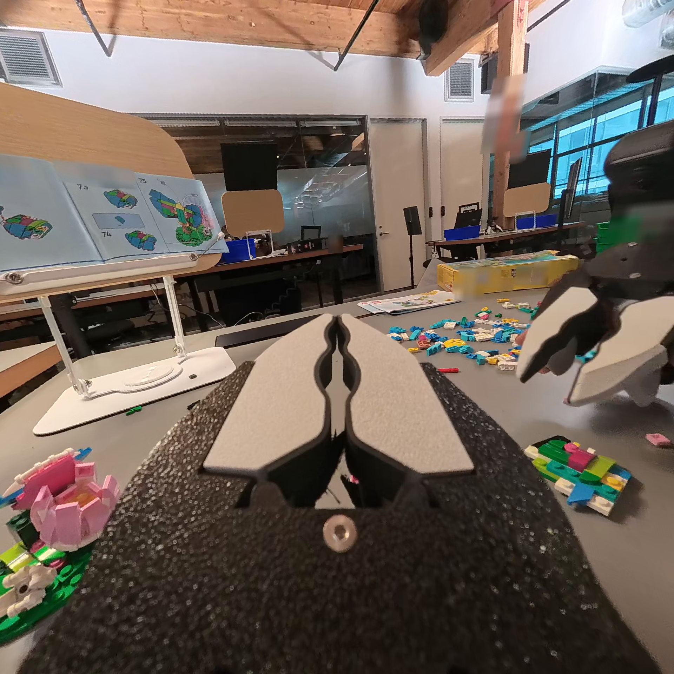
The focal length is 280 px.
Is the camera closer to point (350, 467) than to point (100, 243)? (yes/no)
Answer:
Yes
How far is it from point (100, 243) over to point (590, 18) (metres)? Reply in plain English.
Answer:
That's roughly 5.676 m.
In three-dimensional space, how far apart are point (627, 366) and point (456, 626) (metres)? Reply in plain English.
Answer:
approx 0.205 m
